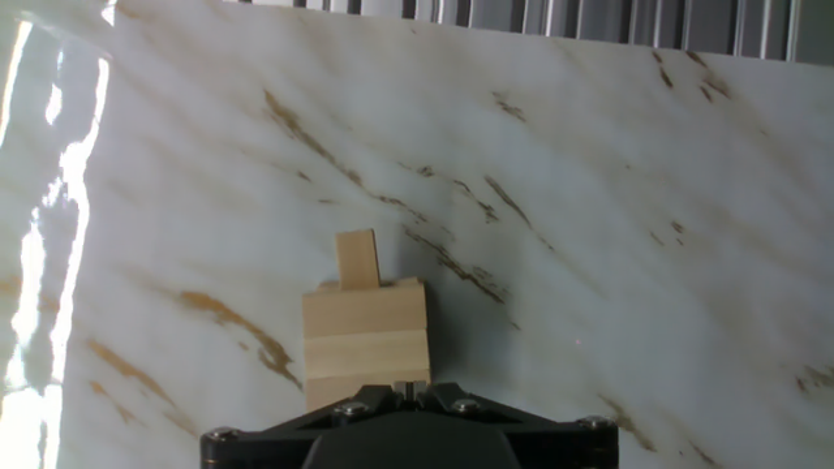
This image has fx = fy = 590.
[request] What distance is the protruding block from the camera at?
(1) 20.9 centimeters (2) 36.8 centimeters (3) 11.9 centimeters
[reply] 2
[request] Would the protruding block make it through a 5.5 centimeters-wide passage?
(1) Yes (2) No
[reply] 1
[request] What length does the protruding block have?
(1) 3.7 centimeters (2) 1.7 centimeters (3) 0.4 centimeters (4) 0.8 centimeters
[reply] 1
